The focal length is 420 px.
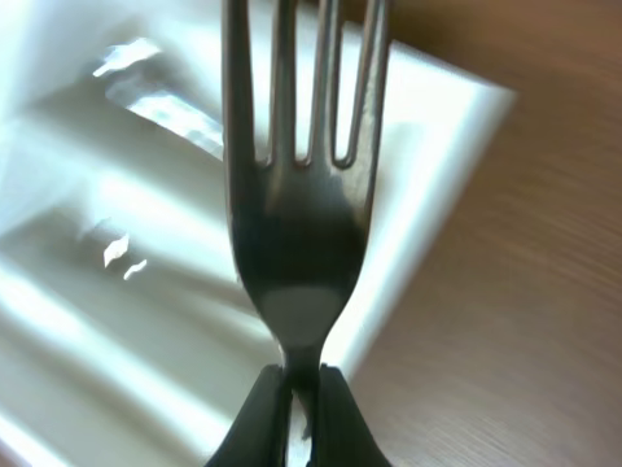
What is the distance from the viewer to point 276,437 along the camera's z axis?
70mm

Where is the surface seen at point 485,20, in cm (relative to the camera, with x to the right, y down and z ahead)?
(9.7, -11.8, 23.4)

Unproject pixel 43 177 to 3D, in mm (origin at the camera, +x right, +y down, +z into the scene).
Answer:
(-198, -42, 303)

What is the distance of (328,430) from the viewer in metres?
0.065

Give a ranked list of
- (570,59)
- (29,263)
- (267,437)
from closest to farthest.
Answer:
(267,437) < (570,59) < (29,263)

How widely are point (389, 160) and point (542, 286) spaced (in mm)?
110

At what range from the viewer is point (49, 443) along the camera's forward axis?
0.956 ft

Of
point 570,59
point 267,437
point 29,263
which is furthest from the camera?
point 29,263

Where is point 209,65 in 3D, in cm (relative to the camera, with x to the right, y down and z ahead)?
(-6.4, -10.5, 26.0)

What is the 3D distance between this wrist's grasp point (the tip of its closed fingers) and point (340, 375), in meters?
0.014

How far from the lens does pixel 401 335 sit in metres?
0.262

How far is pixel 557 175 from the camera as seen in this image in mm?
231

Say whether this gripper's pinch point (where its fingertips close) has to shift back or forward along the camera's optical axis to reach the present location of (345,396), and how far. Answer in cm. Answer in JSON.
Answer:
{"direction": "back", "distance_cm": 1.9}

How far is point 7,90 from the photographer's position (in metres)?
0.306

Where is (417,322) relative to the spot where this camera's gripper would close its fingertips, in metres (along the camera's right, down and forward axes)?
(0.068, 0.020, 0.163)

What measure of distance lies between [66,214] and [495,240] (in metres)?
0.298

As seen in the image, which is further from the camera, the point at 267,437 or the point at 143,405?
the point at 143,405

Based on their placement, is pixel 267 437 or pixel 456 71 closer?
pixel 267 437

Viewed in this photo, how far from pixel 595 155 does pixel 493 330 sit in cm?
10.9

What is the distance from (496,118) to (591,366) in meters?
0.146

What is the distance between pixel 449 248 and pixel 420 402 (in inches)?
3.83

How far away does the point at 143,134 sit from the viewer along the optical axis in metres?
0.281

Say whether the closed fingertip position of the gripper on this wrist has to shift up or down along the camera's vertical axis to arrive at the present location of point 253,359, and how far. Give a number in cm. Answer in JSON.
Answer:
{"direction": "down", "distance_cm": 5.1}

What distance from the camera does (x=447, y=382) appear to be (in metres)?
0.256

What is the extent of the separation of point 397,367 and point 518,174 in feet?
0.442

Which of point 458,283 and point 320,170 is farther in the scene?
point 458,283

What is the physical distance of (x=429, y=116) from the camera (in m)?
0.236
